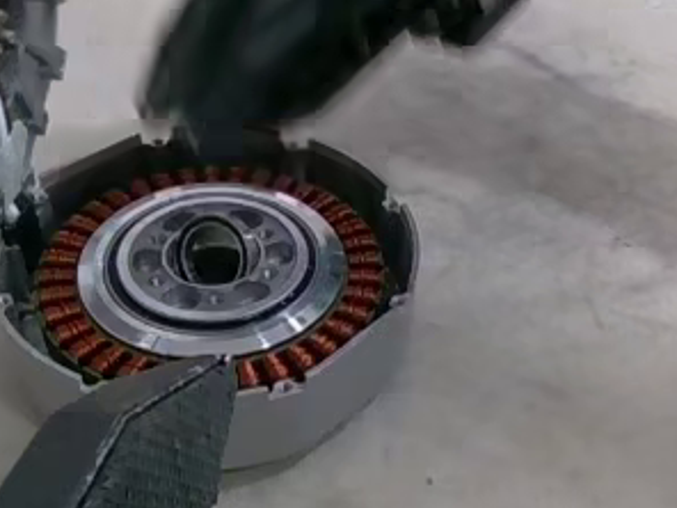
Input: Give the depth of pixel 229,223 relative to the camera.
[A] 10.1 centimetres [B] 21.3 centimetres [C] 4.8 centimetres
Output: [B] 21.3 centimetres
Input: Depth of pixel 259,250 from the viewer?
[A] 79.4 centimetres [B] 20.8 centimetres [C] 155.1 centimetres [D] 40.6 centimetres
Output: [B] 20.8 centimetres
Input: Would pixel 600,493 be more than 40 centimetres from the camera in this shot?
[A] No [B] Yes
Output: [A] No
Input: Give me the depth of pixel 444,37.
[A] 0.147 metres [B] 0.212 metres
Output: [B] 0.212 metres
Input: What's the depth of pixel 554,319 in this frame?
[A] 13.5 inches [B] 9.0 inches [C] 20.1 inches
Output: [B] 9.0 inches
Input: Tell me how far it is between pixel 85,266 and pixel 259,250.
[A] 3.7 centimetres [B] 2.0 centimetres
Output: [A] 3.7 centimetres
